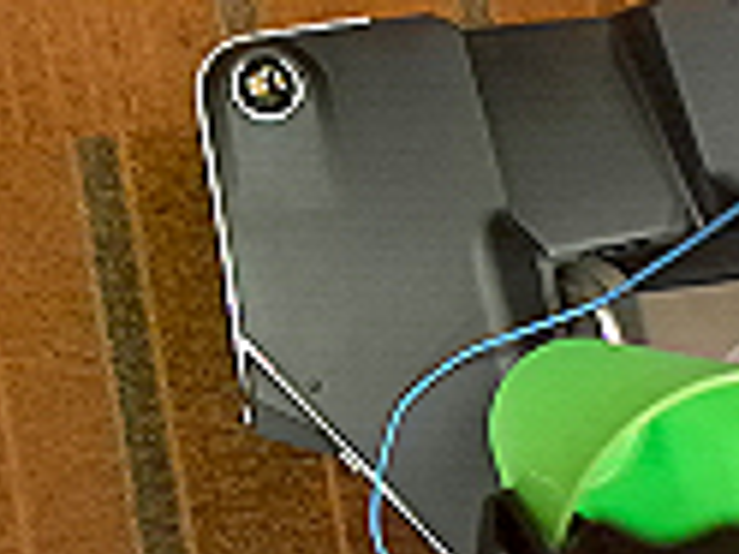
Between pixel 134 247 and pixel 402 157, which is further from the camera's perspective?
pixel 134 247

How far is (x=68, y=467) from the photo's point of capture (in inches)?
26.44

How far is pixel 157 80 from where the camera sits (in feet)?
2.318

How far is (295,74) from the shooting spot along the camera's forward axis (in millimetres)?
430

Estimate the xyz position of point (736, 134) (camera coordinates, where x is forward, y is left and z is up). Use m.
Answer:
(0.462, -0.333, 0.131)

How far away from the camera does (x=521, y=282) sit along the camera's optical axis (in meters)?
0.399

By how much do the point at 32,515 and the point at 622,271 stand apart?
2.294 ft

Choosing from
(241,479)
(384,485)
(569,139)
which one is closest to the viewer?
(384,485)

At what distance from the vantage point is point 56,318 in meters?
0.680

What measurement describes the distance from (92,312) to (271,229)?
381mm

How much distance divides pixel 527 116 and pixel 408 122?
12.5 cm

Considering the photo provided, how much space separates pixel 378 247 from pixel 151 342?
0.396 metres

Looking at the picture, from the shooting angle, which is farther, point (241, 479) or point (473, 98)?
point (241, 479)

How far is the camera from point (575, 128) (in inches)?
18.84

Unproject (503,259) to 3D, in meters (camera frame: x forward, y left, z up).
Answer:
(0.407, -0.103, 0.014)

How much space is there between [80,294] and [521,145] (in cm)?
54.1

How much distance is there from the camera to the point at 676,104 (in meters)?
0.469

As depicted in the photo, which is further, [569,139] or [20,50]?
[20,50]

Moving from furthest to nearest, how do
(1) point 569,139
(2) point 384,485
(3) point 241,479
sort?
(3) point 241,479, (1) point 569,139, (2) point 384,485

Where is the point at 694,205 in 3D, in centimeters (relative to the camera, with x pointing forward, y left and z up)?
(47.1, -29.9, 6.6)

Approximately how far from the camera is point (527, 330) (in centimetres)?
36.9

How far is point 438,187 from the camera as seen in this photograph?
1.384 ft

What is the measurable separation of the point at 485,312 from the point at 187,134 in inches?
18.84
